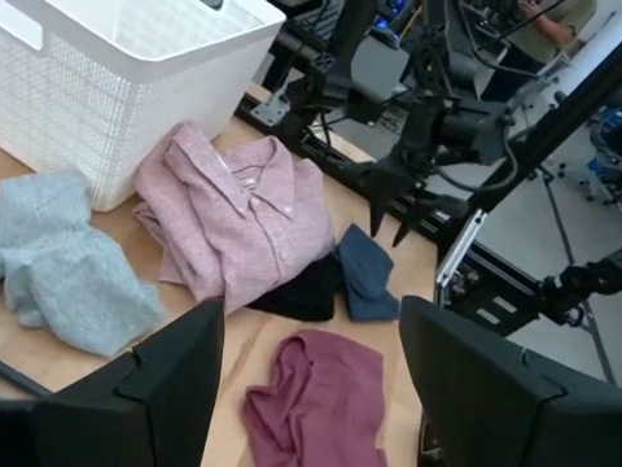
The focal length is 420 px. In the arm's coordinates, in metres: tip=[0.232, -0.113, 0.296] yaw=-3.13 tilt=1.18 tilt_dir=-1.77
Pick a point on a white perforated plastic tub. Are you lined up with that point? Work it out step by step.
White perforated plastic tub: at (73, 77)
Where the gripper would land, going straight down: below the picture
Offset right in the picture ≈ -0.137 m
Offset up in the picture ≈ 0.318 m
Picture right, in the arm's axes = (cos(yaw), sin(yaw)) = (cos(-3.13), sin(-3.13)) = (-1.000, -0.012)
Picture up, in the arm's axes = (-sin(yaw), cos(yaw)) = (0.012, -1.000)
Move = offset right × picture right + offset up × picture up = -0.137 × (-1.000, -0.012) + 0.318 × (0.012, -1.000) = (0.141, -0.316) m
New position = tip + move = (0.232, -0.113) + (0.141, -0.316) = (0.373, -0.429) m
Length of the move = √(0.141² + (-0.316)²) = 0.346 m
Lined up (within 0.02 m)? 0.346 ≥ 0.02, so no
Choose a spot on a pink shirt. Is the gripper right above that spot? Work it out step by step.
Pink shirt: at (233, 214)
Where the gripper would land, going straight down: below the picture
Offset right in the picture ≈ 0.060 m
Offset up in the picture ≈ 0.297 m
Picture right, in the arm's axes = (cos(yaw), sin(yaw)) = (cos(-3.13), sin(-3.13)) = (-1.000, -0.012)
Picture up, in the arm's axes = (-sin(yaw), cos(yaw)) = (0.012, -1.000)
Move = offset right × picture right + offset up × picture up = 0.060 × (-1.000, -0.012) + 0.297 × (0.012, -1.000) = (-0.056, -0.298) m
New position = tip + move = (0.232, -0.113) + (-0.056, -0.298) = (0.176, -0.411) m
Length of the move = √((-0.056)² + (-0.298)²) = 0.303 m
Lined up (within 0.02 m)? 0.303 ≥ 0.02, so no
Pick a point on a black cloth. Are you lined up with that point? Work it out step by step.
Black cloth: at (302, 299)
Where the gripper would land, going straight down: below the picture
Offset right in the picture ≈ 0.184 m
Offset up in the picture ≈ 0.257 m
Picture right, in the arm's axes = (cos(yaw), sin(yaw)) = (cos(-3.13), sin(-3.13)) = (-1.000, -0.012)
Picture up, in the arm's axes = (-sin(yaw), cos(yaw)) = (0.012, -1.000)
Move = offset right × picture right + offset up × picture up = 0.184 × (-1.000, -0.012) + 0.257 × (0.012, -1.000) = (-0.181, -0.259) m
New position = tip + move = (0.232, -0.113) + (-0.181, -0.259) = (0.051, -0.372) m
Length of the move = √((-0.181)² + (-0.259)²) = 0.316 m
Lined up (within 0.02 m)? 0.316 ≥ 0.02, so no
